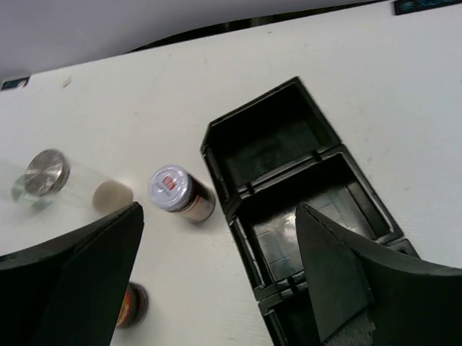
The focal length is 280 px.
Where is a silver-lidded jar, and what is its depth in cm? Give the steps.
Pixel: (177, 192)
Edge pixels: (173, 212), (191, 175)
Apparent size = sqrt((191 - 173)^2 + (212 - 175)^2) = 41 px
Real size: about 5.3 cm
Depth = focal length * real size / apparent size = 280 * 5.3 / 41 = 36.2 cm
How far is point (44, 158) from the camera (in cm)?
38.3
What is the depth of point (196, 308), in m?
0.399
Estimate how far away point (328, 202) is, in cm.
38.7
